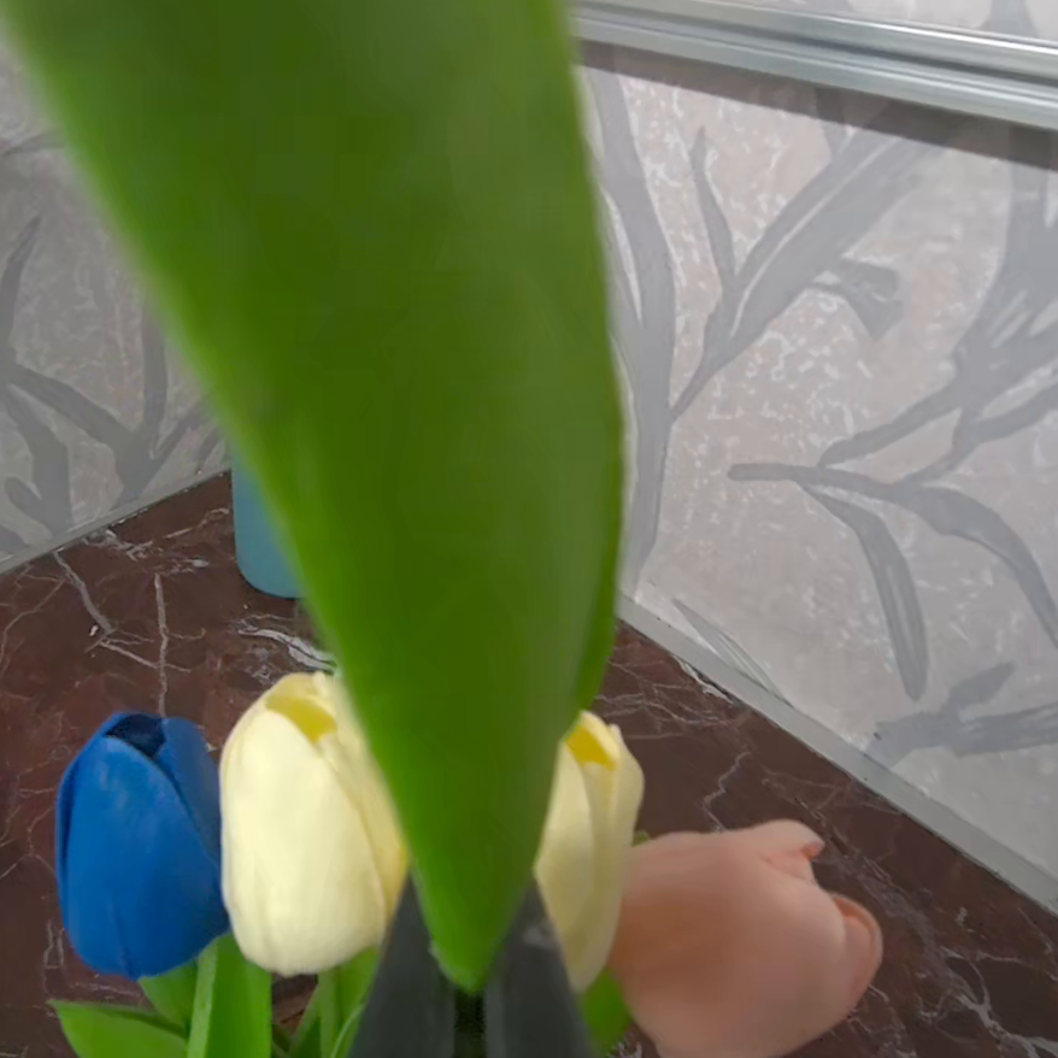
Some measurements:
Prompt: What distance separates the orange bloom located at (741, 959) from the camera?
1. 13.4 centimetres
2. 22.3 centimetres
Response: 1

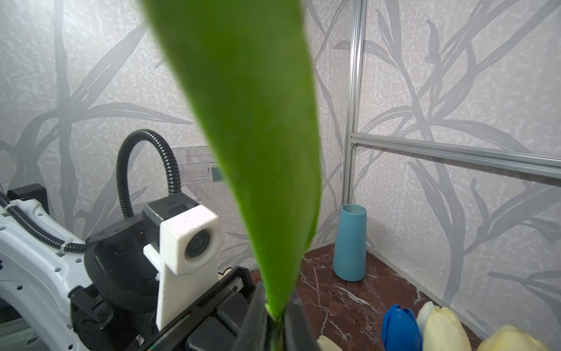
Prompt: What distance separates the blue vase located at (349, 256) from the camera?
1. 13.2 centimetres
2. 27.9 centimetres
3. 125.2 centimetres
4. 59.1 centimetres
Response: 4

